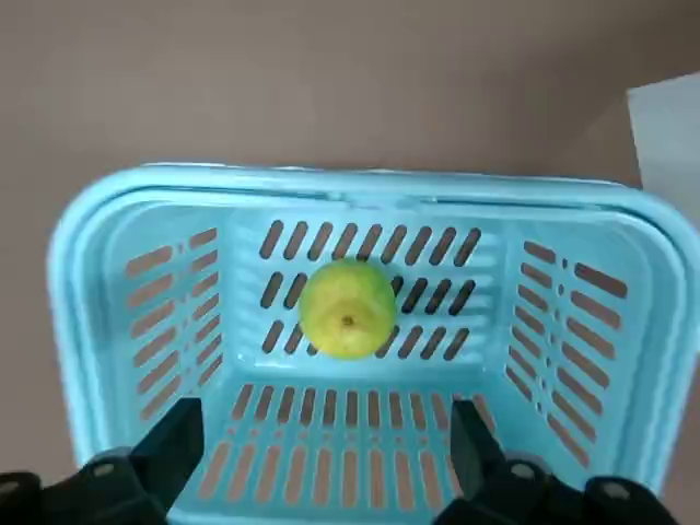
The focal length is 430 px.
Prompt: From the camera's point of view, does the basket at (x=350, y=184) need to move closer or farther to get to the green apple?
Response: farther

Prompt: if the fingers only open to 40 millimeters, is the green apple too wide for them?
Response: yes

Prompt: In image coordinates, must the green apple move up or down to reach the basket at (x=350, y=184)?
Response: up

